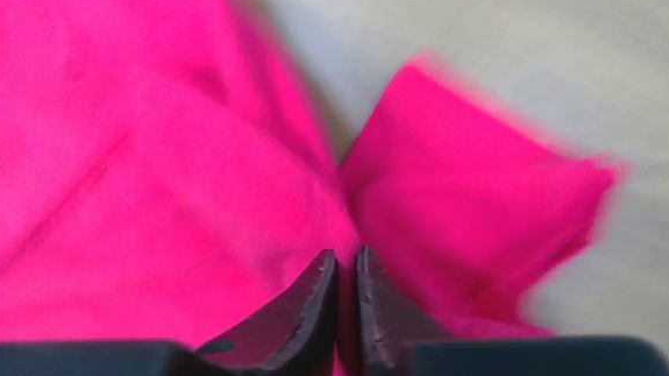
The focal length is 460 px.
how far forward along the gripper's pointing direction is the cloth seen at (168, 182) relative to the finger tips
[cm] 6.0
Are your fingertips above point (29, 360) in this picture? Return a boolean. True
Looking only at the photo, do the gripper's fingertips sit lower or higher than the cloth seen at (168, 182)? Lower
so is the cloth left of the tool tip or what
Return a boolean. True
